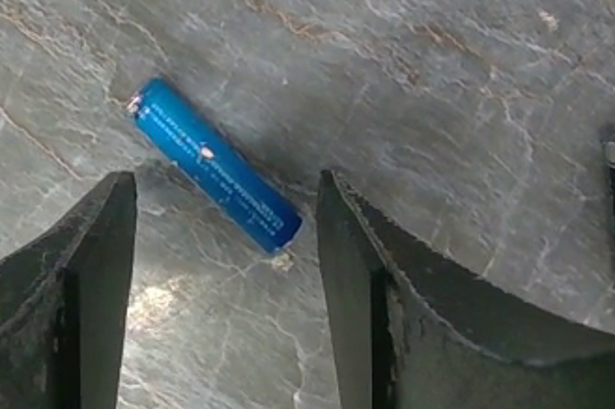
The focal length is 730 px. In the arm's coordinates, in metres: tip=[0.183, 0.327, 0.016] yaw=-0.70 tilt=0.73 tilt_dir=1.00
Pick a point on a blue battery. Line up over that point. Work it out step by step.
Blue battery: at (185, 137)
Spot straight below the gripper: (223, 189)
Offset right in the picture ≈ -0.006 m
Offset up in the picture ≈ 0.012 m
Picture right, in the arm's axes = (cos(yaw), sin(yaw)) = (cos(-0.70), sin(-0.70)) = (0.765, -0.644)
Picture up, in the arm's axes = (-sin(yaw), cos(yaw)) = (0.644, 0.765)
Move = offset right × picture right + offset up × picture up = -0.006 × (0.765, -0.644) + 0.012 × (0.644, 0.765) = (0.003, 0.013) m
New position = tip + move = (0.183, 0.327) + (0.003, 0.013) = (0.186, 0.340) m
Distance to move = √(0.003² + 0.013²) = 0.013 m
Lined up already (within 0.02 m)? 0.013 < 0.02, so yes
